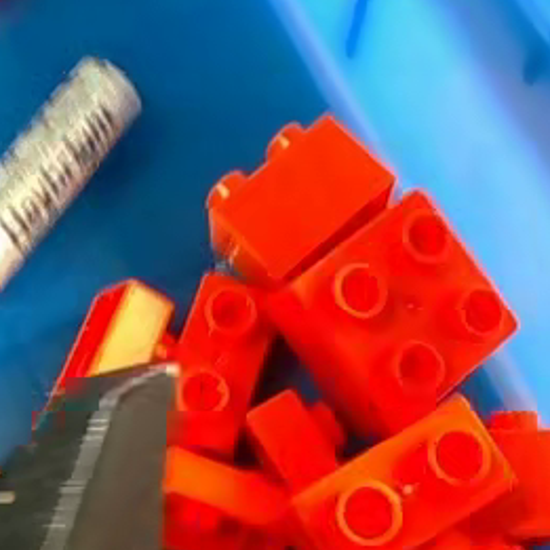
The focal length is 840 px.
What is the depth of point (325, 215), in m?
0.149
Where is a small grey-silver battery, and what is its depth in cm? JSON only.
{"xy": [51, 161], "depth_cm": 15.6}
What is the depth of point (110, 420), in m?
0.080
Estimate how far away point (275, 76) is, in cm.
17.6
